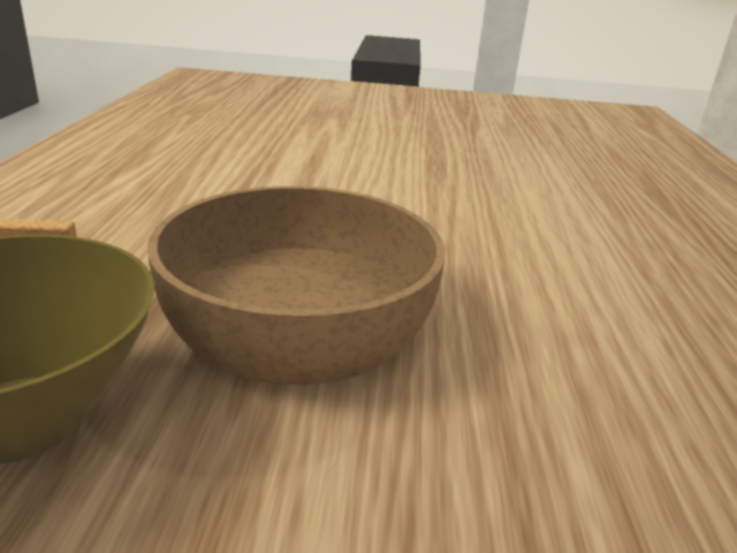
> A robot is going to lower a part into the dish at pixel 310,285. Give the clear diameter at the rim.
123 millimeters.
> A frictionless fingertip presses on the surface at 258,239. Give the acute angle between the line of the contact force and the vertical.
70 deg.
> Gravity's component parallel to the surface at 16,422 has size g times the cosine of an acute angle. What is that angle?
29 deg.
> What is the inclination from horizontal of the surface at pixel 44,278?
61 deg.
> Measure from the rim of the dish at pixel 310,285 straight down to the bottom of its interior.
33 millimeters.
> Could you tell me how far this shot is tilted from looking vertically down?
61 deg.
